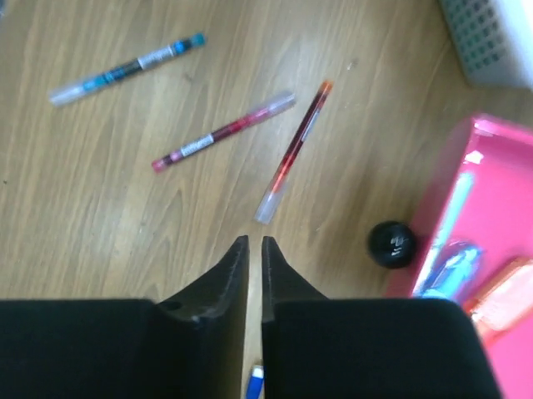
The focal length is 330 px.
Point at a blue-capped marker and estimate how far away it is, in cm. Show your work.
Location: (65, 95)
Edge pixels: (50, 100), (205, 39)
Size in pixels = √((205 - 50)² + (100 - 39)²) = 167 px
Real size ≈ 14.3 cm
Depth = focal length · real size / size in pixels = 330 · 14.3 / 167 = 28.3 cm
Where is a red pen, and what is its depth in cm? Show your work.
Location: (269, 204)
Edge pixels: (260, 222), (328, 80)
Size in pixels = √((328 - 260)² + (222 - 80)²) = 157 px
Real size ≈ 14.4 cm
Depth = focal length · real size / size in pixels = 330 · 14.4 / 157 = 30.3 cm
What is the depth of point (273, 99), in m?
0.299
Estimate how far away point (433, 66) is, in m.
0.313
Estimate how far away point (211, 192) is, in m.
0.300
